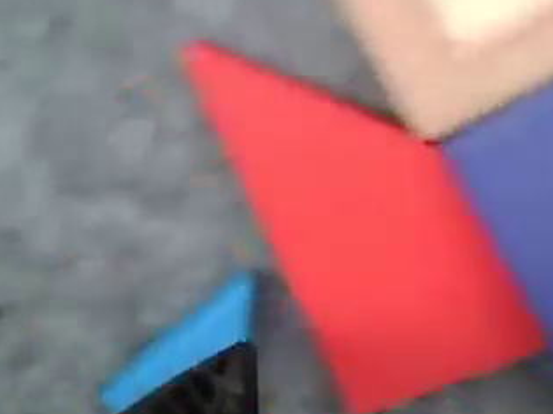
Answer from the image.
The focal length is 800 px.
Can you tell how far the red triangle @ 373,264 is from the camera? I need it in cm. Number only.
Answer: 13.7
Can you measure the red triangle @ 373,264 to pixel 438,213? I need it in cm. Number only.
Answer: 1.4
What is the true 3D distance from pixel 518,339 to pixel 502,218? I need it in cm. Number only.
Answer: 2.6
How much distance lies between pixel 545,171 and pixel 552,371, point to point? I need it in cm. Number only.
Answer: 4.6
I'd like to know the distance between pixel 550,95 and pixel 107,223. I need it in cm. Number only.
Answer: 7.5
